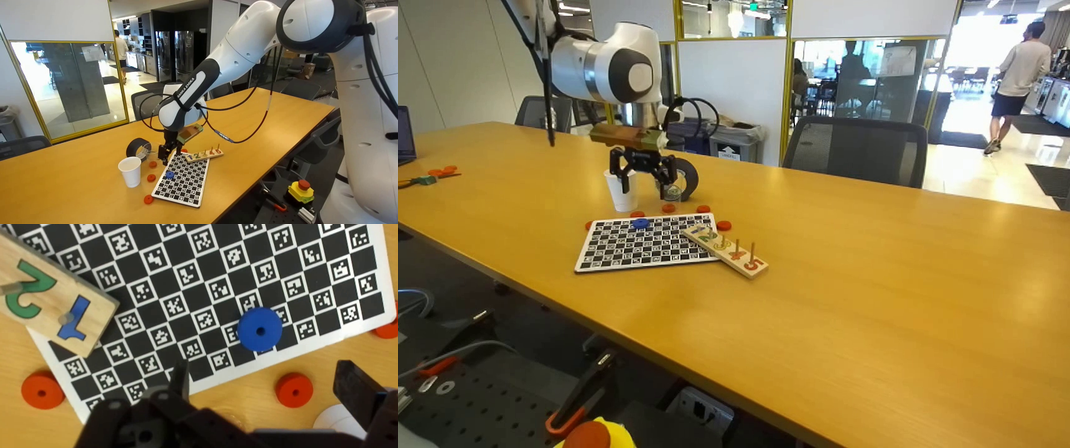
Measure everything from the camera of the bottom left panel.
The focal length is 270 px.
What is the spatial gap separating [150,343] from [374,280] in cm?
19.7

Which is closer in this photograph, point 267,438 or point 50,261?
point 267,438

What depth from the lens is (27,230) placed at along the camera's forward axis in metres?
0.209

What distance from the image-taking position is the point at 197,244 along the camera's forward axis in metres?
0.213

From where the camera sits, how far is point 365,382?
4.95 inches

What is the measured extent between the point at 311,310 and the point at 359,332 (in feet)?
0.167

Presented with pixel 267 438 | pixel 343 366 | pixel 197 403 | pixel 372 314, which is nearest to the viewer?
pixel 267 438

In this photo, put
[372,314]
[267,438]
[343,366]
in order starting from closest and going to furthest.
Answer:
[267,438], [343,366], [372,314]

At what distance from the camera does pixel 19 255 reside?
7.90 inches

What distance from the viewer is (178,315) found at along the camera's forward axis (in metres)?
0.230

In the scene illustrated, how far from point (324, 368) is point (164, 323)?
0.168m

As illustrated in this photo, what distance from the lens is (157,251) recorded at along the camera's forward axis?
0.215 m

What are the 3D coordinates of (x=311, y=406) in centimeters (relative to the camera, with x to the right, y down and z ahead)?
(12.1, 7.6, 28.9)

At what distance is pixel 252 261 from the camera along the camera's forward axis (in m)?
0.218

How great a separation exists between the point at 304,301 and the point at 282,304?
0.061ft

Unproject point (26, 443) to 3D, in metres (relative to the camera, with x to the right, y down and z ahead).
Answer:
(-0.174, 0.108, 0.286)

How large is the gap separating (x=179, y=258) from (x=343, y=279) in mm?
138

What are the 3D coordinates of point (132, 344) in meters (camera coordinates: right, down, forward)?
(-0.057, 0.007, 0.237)

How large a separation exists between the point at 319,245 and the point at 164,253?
0.124 m

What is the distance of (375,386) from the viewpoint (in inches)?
4.85

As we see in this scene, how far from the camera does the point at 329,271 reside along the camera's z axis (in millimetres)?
221

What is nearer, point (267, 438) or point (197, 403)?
point (267, 438)

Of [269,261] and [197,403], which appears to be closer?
[269,261]
